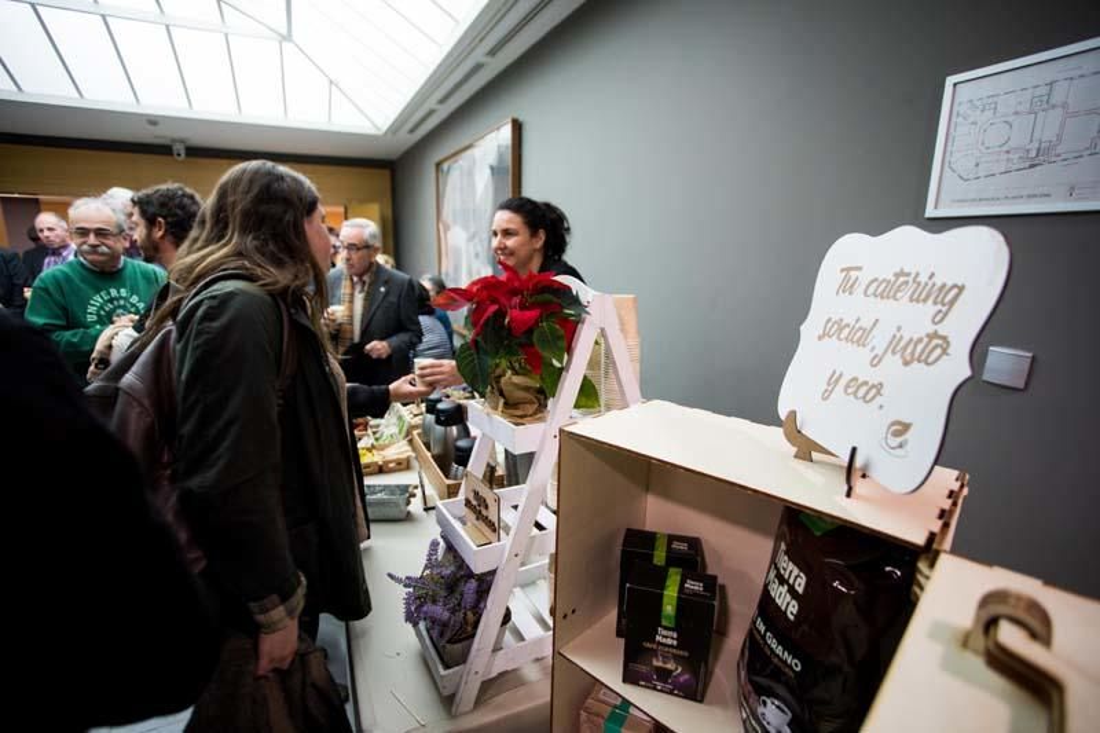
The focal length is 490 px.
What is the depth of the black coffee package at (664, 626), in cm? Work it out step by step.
Opposite edges: (673, 567), (674, 696)
True size ≈ 20.8 cm
Size in pixels = √((674 - 673)² + (696 - 567)²) = 129 px
Depth = focal length · true size / size in pixels = 490 · 20.8 / 129 = 79.0 cm
